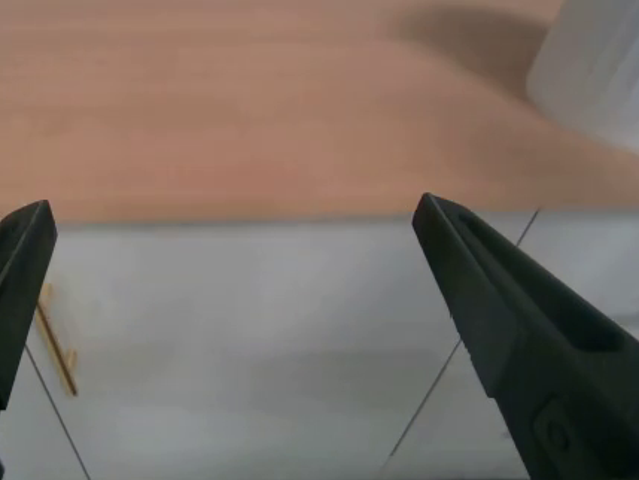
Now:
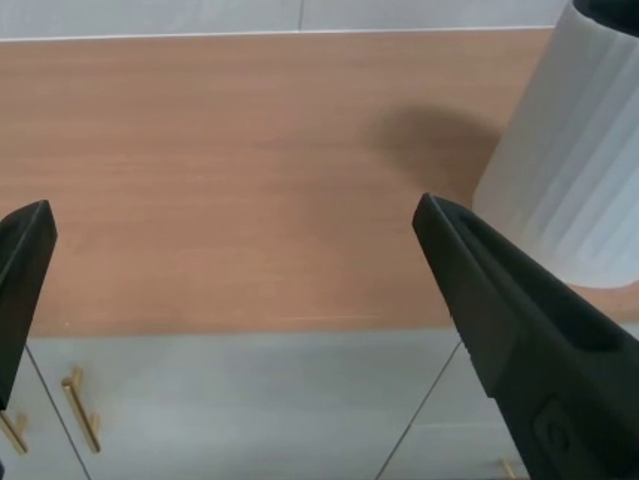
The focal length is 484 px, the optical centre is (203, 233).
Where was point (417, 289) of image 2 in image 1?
[472, 166]
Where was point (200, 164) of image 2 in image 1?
[196, 55]
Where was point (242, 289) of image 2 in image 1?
[248, 167]
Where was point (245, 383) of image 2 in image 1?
[252, 301]
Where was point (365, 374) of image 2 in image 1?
[401, 290]
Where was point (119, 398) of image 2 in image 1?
[98, 323]
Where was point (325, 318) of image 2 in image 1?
[356, 195]
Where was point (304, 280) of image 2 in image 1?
[327, 158]
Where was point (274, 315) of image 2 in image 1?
[291, 192]
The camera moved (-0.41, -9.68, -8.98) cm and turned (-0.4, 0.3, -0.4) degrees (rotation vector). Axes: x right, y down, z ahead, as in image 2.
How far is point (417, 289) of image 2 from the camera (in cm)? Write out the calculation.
In image 1: (472, 166)
Lens distortion: small
With the camera's turn undone = (472, 166) rotated by (0.4, -0.3, 0.4) degrees = (469, 165)
Parallax in y = 165 - 289 = -124 px
Pixels from centre = 165 - 233 = -68 px
Depth = (focal length * move down - pixels from centre * move ahead) / parallax = (484 * (-9.68) - (-68) * (-8.98)) / (-124) = (-4685.12 - 610.64) / (-124) = -5295.76 / (-124) = 42.7 cm
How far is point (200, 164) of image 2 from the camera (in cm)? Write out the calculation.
In image 1: (196, 55)
Lens distortion: small
With the camera's turn undone = (196, 55) rotated by (0.4, -0.3, 0.4) degrees = (195, 51)
Parallax in y = 51 - 164 = -113 px
Pixels from centre = 51 - 233 = -182 px
Depth = (focal length * move down - pixels from centre * move ahead) / parallax = (484 * (-9.68) - (-182) * (-8.98)) / (-113) = (-4685.12 - 1634.36) / (-113) = -6319.48 / (-113) = 55.9 cm
